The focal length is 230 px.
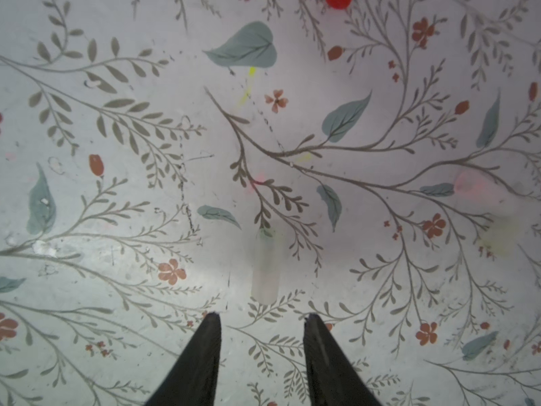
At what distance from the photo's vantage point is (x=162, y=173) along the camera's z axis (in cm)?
11.2

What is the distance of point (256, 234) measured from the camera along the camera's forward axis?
0.421 feet

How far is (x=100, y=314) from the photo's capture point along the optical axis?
121 mm

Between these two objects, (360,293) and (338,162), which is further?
(360,293)

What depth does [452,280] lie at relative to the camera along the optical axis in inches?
6.39

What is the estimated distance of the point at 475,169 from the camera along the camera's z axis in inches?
5.79

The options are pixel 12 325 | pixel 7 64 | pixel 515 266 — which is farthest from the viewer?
pixel 515 266

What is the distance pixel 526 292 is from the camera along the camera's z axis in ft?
0.584

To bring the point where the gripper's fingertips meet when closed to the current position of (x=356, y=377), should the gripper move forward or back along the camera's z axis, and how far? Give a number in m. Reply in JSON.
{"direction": "back", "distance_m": 0.031}

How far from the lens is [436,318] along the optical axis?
0.167m

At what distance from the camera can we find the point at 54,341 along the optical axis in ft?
0.390

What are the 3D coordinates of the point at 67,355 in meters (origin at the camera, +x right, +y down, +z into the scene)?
(-0.111, 0.078, 0.122)

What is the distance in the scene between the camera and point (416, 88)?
0.128 meters

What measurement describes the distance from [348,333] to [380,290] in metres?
0.034

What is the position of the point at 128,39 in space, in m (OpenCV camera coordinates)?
(-0.064, -0.069, 0.098)

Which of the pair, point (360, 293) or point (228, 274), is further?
point (360, 293)

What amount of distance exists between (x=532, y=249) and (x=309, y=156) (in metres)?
0.181

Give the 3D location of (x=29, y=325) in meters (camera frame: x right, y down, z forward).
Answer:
(-0.126, 0.060, 0.115)

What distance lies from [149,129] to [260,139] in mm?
55

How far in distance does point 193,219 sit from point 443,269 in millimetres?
166

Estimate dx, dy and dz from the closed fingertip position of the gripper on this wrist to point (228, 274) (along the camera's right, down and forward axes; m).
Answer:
(-0.020, -0.010, 0.034)

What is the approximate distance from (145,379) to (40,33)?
0.172 meters

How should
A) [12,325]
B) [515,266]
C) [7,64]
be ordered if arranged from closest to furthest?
[7,64] → [12,325] → [515,266]

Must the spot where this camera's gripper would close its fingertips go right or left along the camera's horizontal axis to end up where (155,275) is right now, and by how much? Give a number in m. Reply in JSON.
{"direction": "left", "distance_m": 0.058}

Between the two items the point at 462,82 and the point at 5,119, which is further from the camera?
the point at 462,82

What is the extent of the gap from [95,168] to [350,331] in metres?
0.174

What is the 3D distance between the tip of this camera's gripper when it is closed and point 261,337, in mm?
56
